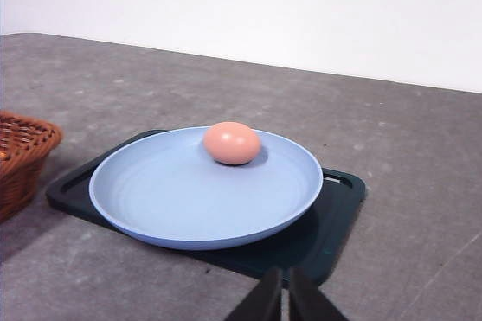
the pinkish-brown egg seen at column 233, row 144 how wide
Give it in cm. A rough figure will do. About 6 cm
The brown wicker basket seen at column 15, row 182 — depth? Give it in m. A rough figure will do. About 0.31 m
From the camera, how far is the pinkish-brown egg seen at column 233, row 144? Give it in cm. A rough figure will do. About 38 cm
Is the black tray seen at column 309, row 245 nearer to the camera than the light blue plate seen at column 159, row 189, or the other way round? The black tray
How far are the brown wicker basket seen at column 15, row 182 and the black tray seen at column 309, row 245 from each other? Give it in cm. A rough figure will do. About 24 cm
